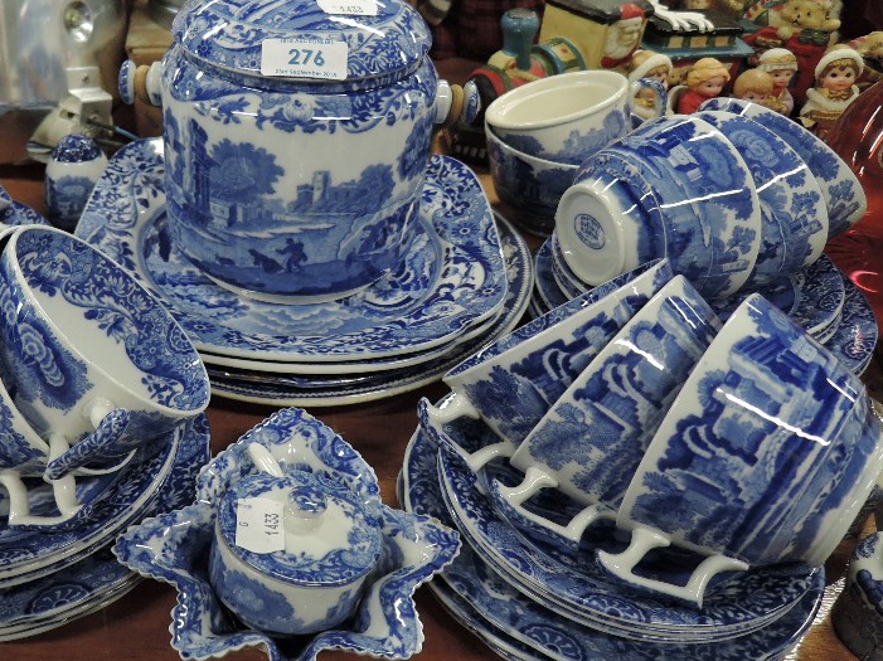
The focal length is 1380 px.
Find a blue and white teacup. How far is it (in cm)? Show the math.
Pixel: (752, 457)
Endpoints: (649, 588), (835, 356)
Apparent size = sqrt((835 - 649)**2 + (588 - 356)**2) = 297 px
Real size ~ 12.8 cm
Distance from the camera = focal length * real size / apparent size = 1380 * 12.8 / 297 = 59.5 cm
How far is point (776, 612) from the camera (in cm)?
61.4
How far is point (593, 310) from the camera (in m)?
0.614
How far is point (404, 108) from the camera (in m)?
0.730
